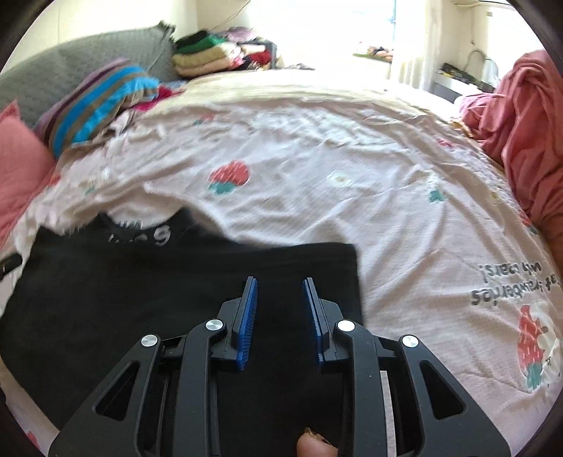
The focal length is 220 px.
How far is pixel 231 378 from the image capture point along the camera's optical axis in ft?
0.353

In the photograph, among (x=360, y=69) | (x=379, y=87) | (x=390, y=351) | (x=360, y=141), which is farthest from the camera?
(x=360, y=69)

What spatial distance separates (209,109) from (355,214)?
0.446 meters

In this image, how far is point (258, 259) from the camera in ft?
0.540

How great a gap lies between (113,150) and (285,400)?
57.6cm

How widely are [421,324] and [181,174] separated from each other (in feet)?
1.129

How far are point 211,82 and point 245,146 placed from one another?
0.992 m

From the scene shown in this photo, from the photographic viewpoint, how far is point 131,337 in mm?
117

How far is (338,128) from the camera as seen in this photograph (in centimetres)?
37.9

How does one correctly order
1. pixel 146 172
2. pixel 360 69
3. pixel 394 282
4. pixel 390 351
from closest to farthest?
1. pixel 390 351
2. pixel 394 282
3. pixel 146 172
4. pixel 360 69

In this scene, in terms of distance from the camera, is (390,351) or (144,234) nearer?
(390,351)

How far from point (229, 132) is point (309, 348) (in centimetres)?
38.8

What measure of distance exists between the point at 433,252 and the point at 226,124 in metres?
0.425

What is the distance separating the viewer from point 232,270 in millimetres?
164

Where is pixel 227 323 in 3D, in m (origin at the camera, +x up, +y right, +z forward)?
(-0.037, -0.021, 0.080)

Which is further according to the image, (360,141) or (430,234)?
(360,141)

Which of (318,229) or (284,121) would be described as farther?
(284,121)

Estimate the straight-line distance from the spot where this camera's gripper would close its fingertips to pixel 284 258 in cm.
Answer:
3.6

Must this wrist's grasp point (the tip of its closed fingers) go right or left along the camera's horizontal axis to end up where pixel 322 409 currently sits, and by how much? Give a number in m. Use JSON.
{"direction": "right", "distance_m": 0.024}

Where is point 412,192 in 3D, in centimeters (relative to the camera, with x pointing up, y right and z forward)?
(5.3, 18.0, 25.0)

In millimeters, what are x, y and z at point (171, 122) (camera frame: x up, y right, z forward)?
(272, -269, 443)

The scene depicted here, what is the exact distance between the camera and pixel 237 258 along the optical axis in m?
0.170

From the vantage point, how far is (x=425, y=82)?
1696mm

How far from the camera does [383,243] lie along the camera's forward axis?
198 millimetres

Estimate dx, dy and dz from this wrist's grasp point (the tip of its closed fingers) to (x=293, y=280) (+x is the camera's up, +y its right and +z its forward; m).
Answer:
(0.002, 0.009, 0.023)

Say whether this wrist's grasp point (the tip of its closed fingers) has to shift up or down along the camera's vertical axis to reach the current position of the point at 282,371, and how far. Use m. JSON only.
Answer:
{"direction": "down", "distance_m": 0.048}

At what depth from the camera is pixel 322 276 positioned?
6.05 inches
